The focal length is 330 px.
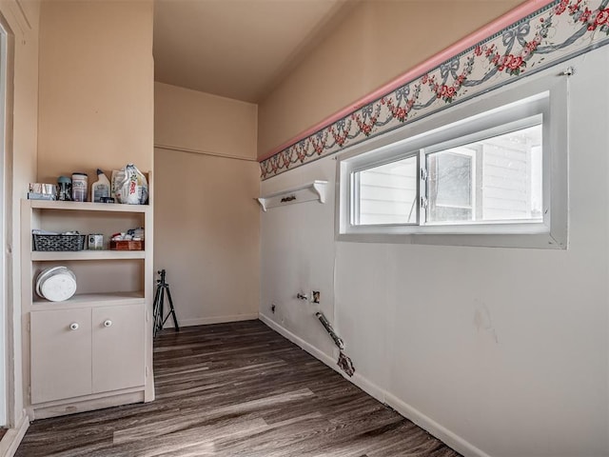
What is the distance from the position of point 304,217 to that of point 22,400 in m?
2.30

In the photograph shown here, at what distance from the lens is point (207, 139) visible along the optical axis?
3963 mm

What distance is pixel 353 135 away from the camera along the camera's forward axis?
2465 millimetres

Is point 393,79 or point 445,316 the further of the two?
point 393,79

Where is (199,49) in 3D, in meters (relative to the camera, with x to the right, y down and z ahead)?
(-0.97, -1.65, 3.06)

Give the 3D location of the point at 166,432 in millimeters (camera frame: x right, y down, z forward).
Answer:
(-749, 1112, 1801)

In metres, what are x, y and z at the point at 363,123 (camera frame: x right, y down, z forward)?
(0.42, -0.75, 2.35)

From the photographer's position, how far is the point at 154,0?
2.43m

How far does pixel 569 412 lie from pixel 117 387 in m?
2.34

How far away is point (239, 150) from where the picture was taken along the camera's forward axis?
414cm

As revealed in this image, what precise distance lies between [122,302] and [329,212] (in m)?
1.62

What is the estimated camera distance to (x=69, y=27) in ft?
7.02

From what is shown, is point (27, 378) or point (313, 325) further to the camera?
point (313, 325)

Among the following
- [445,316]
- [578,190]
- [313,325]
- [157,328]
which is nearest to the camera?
[578,190]

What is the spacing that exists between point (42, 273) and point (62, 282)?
175 millimetres

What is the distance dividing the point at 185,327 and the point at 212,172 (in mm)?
1836

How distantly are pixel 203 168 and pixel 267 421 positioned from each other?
9.56 feet

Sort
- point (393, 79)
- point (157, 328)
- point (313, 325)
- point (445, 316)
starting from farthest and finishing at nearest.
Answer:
point (157, 328)
point (313, 325)
point (393, 79)
point (445, 316)

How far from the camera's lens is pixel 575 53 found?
1.24 meters

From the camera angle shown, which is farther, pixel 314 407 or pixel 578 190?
pixel 314 407

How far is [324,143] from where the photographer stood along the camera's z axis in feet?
9.29

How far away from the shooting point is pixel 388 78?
211cm

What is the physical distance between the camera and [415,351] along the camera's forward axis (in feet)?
6.30
